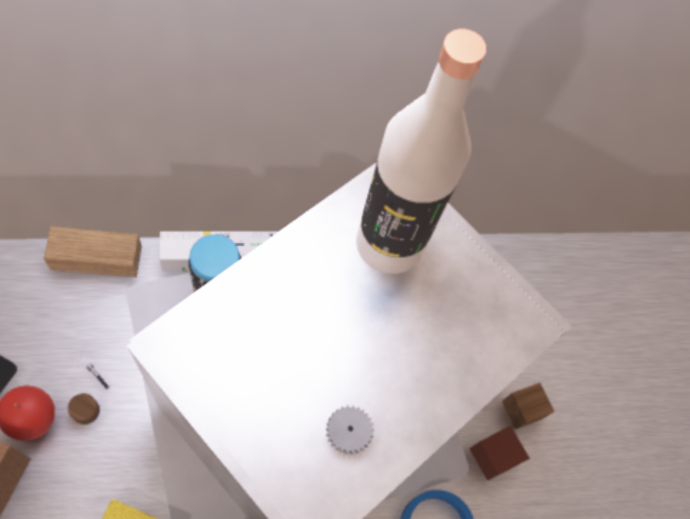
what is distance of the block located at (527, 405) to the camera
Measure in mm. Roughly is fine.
Close to 944 mm.
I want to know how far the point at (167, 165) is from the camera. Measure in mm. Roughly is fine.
Around 1426 mm.
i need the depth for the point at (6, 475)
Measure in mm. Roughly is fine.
About 819 mm from the camera.
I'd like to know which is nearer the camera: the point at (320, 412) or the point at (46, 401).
I'd say the point at (320, 412).
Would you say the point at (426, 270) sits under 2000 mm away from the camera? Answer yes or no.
yes
